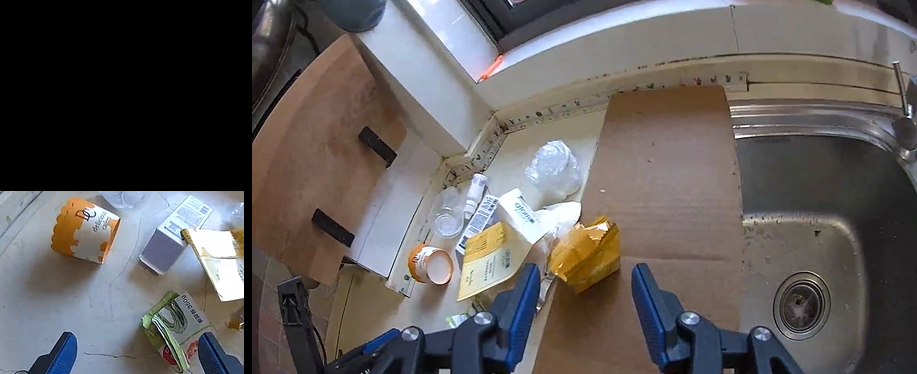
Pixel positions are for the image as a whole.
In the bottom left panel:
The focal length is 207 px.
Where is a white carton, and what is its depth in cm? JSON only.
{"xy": [174, 239], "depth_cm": 19.8}
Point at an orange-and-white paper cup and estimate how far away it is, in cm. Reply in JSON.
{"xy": [84, 232], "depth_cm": 17.0}
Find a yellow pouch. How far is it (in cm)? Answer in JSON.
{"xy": [243, 257], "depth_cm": 19.4}
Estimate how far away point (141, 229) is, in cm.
24.2
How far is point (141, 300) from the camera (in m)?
0.203
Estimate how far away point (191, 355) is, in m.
0.185
